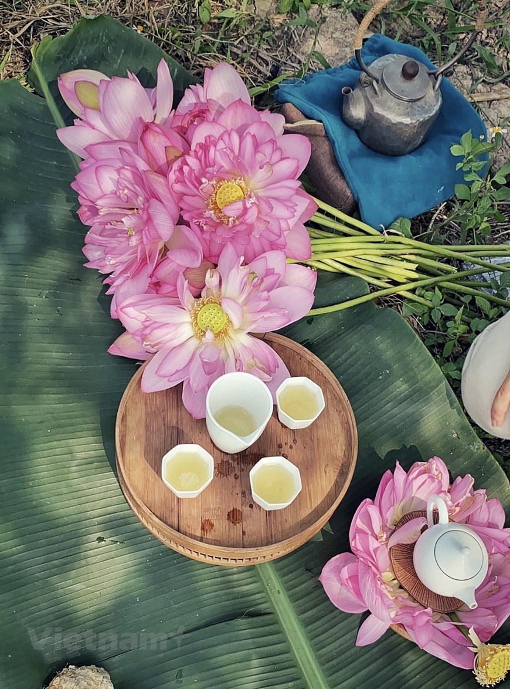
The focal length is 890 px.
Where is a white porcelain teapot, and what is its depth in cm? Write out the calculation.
Location: (450, 556)
Edges: (429, 498), (472, 608)
Size in the image = √((472 - 429)² + (608 - 498)²) = 118 px
Physical size ≈ 13.3 cm
Distance from the camera = focal length · physical size / size in the image = 890 · 13.3 / 118 = 100.3 cm
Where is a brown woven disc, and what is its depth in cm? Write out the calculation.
Location: (411, 575)
Edges: (396, 525), (435, 612)
Size in the image = √((435 - 396)² + (612 - 525)²) = 95 px
Physical size ≈ 11.3 cm
Distance from the camera = focal length · physical size / size in the image = 890 · 11.3 / 95 = 105.9 cm
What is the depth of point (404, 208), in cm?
141.8
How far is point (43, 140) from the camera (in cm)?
125.2
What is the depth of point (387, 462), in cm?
120.6
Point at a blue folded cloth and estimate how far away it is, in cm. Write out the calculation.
Location: (380, 170)
Edges: (309, 75), (450, 197)
Size in the image = √((450 - 309)² + (197 - 75)²) = 186 px
Physical size ≈ 29.5 cm
Distance from the camera = focal length · physical size / size in the image = 890 · 29.5 / 186 = 141.2 cm
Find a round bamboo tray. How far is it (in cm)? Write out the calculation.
Location: (229, 487)
Edges: (122, 483), (355, 456)
Size in the image = √((355 - 122)² + (483 - 456)²) = 235 px
Physical size ≈ 28.8 cm
Distance from the camera = focal length · physical size / size in the image = 890 · 28.8 / 235 = 109.1 cm
